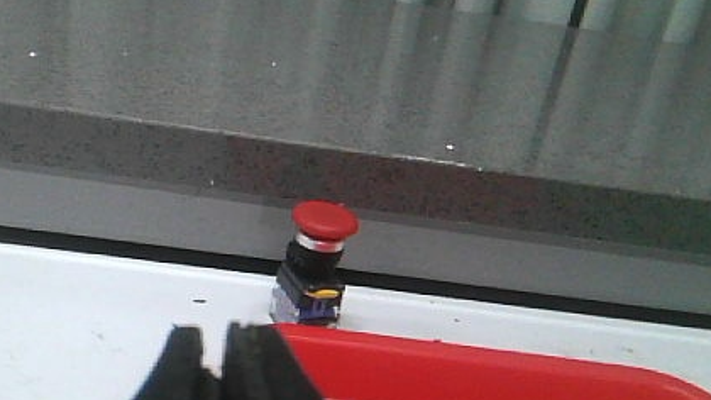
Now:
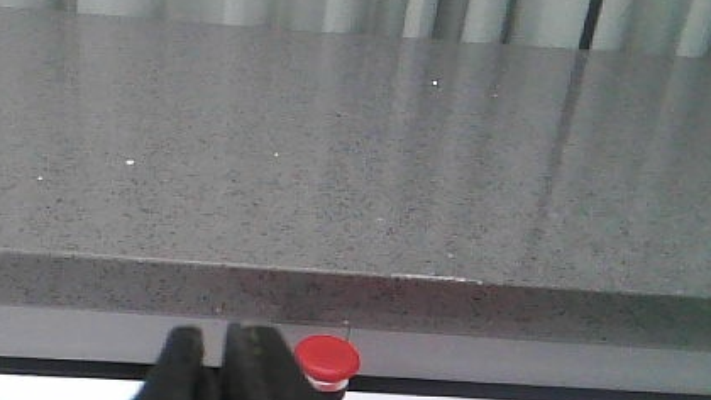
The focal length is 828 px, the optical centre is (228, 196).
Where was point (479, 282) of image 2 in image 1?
[480, 168]
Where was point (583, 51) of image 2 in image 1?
[572, 28]
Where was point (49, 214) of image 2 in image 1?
[42, 80]
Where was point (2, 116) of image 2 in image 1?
out of view
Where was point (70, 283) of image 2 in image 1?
[60, 142]
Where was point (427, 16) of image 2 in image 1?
out of view
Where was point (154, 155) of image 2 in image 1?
[150, 52]
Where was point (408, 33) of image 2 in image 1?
out of view
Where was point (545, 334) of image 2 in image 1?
[542, 231]
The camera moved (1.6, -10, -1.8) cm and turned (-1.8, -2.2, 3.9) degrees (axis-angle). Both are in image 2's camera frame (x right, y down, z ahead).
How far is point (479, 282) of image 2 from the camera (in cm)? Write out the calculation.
Match in image 1: (480, 168)
Lens distortion: small
Corrected for the turn = (480, 168) rotated by (1.8, 2.2, -3.9) degrees = (512, 123)
Shift in y = 123 - 282 = -159 px
Pixels from centre = 123 - 196 = -73 px
Depth = (focal length * move down - pixels from centre * move ahead) / shift = (828 * (-10) - (-73) * (-1.8)) / (-159) = (-8280 - 131.4) / (-159) = -8411.4 / (-159) = 52.9 cm
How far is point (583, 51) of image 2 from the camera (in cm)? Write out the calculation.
Match in image 1: (572, 28)
Lens distortion: small
Corrected for the turn = (572, 28) rotated by (1.8, 2.2, -3.9) degrees = (599, -27)
Shift in y = -27 - 51 = -78 px
Pixels from centre = -27 - 196 = -223 px
Depth = (focal length * move down - pixels from centre * move ahead) / shift = (828 * (-10) - (-223) * (-1.8)) / (-78) = (-8280 - 401.4) / (-78) = -8681.4 / (-78) = 111.3 cm
